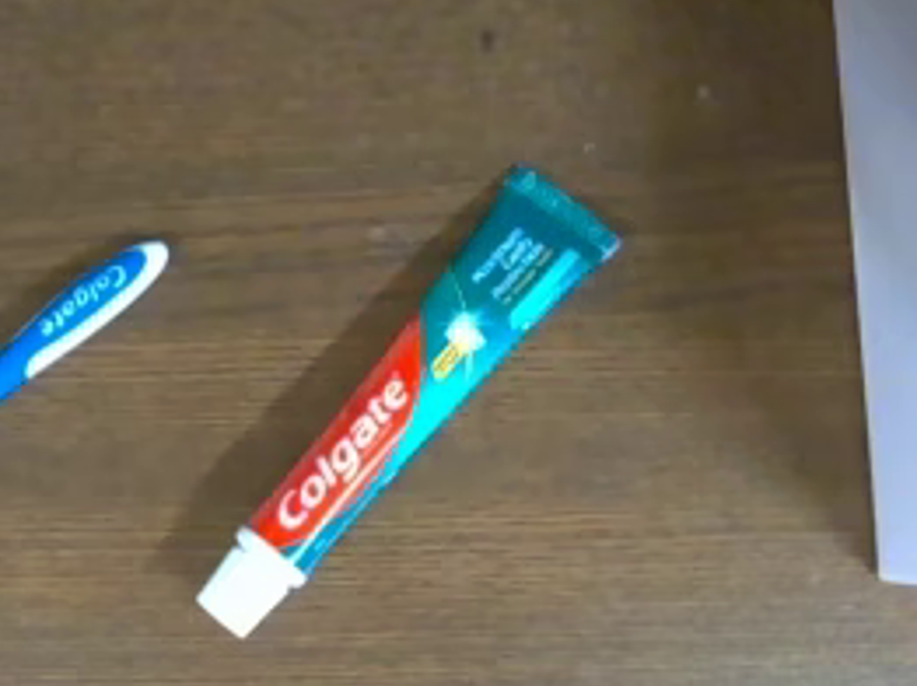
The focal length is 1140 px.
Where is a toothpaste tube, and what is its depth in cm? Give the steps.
Pixel: (540, 246)
Opposite edges: (200, 599), (573, 200)
Size in pixels = √((573 − 200)² + (599 − 200)²) = 546 px
Real size ≈ 14.4 cm
Distance from the camera = focal length × real size / size in pixels = 1140 × 14.4 / 546 = 30.1 cm
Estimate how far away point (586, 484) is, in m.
0.31
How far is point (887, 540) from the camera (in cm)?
31.2
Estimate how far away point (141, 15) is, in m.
0.30
